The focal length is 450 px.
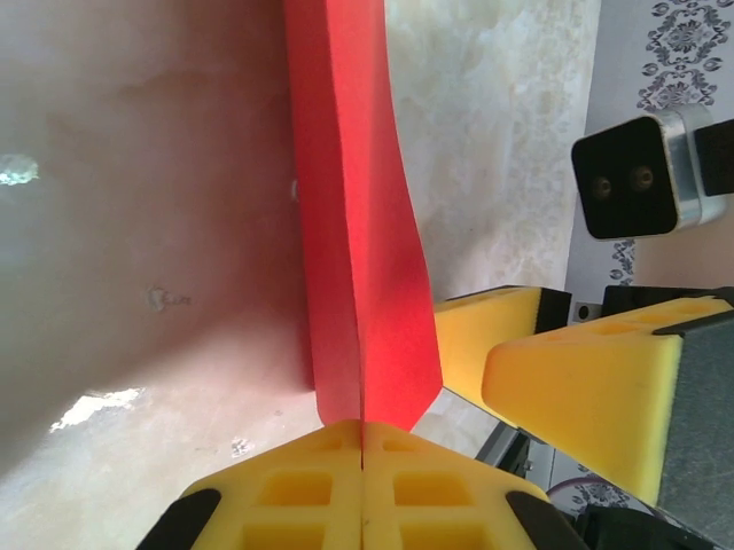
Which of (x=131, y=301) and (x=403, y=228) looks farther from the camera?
(x=403, y=228)

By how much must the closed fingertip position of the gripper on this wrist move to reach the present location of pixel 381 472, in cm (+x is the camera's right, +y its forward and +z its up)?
(0.2, -2.5, 0.5)

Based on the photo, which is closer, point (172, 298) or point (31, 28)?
point (31, 28)

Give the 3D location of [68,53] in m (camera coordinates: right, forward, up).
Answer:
(-0.052, 0.080, 0.040)

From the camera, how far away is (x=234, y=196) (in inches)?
4.54

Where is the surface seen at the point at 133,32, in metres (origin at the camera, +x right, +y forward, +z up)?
(-0.045, 0.088, 0.049)

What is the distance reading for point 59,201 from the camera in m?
0.083

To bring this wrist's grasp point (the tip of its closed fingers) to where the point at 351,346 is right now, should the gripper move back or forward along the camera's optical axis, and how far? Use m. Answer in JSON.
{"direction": "forward", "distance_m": 0.022}

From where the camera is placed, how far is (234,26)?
0.107m

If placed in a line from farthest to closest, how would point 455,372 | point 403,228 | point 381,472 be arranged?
point 455,372 → point 403,228 → point 381,472

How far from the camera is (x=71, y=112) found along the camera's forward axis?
82 millimetres

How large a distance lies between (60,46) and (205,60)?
3.1 centimetres

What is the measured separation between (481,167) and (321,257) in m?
0.158

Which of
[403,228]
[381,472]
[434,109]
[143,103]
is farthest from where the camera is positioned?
[434,109]

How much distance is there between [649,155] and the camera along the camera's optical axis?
142 mm

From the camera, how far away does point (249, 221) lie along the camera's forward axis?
0.396 feet

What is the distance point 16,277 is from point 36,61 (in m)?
0.038

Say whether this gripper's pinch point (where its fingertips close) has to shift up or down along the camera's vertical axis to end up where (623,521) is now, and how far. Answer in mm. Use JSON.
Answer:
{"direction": "down", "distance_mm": 129}

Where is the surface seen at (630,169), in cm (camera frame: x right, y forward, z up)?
(9.0, 14.9, 3.7)

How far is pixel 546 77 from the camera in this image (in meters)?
0.324

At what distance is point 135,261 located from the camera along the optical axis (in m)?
0.097

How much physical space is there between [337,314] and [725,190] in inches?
4.70

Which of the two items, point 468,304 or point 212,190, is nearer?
point 212,190

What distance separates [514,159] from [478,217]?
0.208ft

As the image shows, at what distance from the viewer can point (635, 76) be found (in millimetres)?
504

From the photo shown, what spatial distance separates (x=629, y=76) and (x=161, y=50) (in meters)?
0.570

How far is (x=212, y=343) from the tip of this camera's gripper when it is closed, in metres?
0.049
